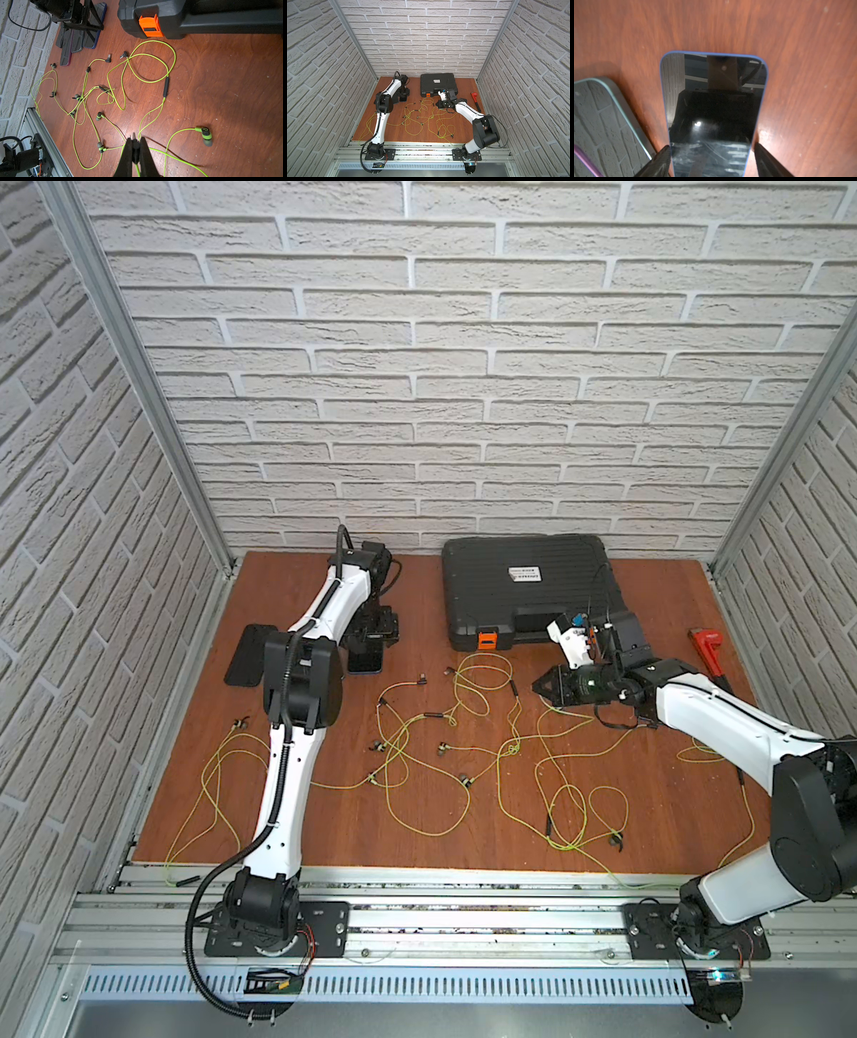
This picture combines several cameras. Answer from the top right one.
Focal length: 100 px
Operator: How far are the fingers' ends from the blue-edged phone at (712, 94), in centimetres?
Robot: ~5.2 cm.
